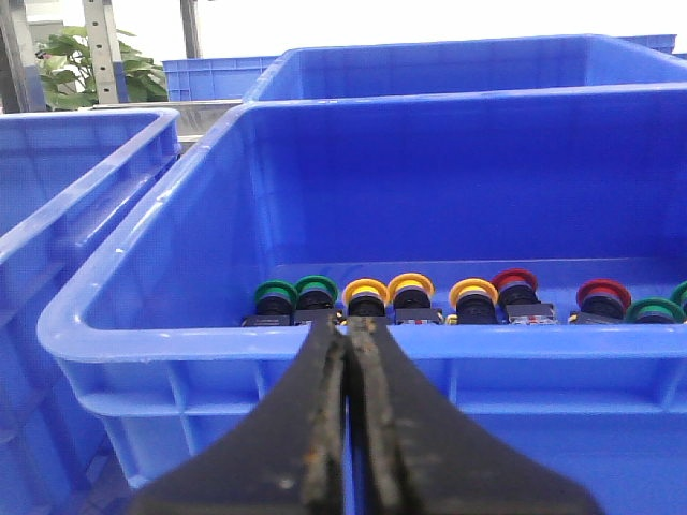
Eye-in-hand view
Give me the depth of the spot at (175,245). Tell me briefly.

Close to 28.2 cm.

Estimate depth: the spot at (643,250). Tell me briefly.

Somewhere near 48.3 cm.

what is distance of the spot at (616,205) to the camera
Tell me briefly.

Close to 46.4 cm.

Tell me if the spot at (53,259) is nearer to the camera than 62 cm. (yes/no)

yes

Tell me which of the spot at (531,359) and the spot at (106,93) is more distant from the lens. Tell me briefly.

the spot at (106,93)

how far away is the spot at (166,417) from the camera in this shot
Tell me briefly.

The camera is 19.3 cm from the spot at (166,417).

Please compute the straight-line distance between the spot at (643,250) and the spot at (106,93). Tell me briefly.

My estimate is 122.8 cm.

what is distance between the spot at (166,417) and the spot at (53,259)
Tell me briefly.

I'd say 12.8 cm.

